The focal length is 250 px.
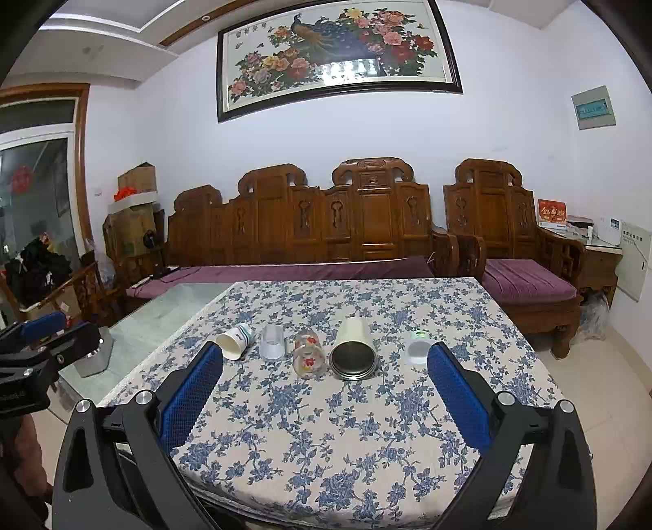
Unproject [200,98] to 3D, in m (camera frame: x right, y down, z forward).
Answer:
(-1.058, -1.511, 1.562)

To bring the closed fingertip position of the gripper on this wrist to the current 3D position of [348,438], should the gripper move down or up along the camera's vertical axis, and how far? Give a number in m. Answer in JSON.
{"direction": "down", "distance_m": 0.219}

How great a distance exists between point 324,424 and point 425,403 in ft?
0.59

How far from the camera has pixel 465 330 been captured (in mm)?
561

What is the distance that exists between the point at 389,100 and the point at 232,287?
1496 mm

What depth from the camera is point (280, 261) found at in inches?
67.39

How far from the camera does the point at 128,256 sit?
5.216ft

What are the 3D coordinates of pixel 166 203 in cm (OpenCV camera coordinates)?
(-147.2, -66.5, 194.2)

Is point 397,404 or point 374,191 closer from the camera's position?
point 397,404

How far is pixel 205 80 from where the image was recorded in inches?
58.89

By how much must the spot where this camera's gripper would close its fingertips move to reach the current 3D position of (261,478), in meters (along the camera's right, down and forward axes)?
(-0.091, 0.256, 0.136)

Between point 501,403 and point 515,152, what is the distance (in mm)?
1936

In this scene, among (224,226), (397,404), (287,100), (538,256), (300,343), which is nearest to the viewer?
(397,404)

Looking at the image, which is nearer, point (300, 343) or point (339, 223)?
point (300, 343)

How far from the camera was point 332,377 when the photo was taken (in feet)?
1.57

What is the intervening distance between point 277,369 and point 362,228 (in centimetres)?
121.6

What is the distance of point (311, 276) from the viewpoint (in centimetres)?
137.9

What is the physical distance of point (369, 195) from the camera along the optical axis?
153.2 cm

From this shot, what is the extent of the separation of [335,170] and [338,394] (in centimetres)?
143.8

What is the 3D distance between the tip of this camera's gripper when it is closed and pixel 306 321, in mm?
588

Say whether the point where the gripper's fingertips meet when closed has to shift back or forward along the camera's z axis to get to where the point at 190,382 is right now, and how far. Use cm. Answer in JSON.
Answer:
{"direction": "back", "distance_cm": 4.9}

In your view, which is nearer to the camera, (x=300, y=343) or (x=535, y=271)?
(x=300, y=343)

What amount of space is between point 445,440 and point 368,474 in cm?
13.1

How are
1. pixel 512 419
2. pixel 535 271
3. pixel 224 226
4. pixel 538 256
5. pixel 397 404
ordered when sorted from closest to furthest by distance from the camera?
pixel 512 419 < pixel 397 404 < pixel 535 271 < pixel 538 256 < pixel 224 226

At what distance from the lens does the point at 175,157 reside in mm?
1782

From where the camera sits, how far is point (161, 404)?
6.5 cm

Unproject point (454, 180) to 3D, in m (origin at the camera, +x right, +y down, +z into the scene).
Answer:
(0.855, -0.617, 1.407)
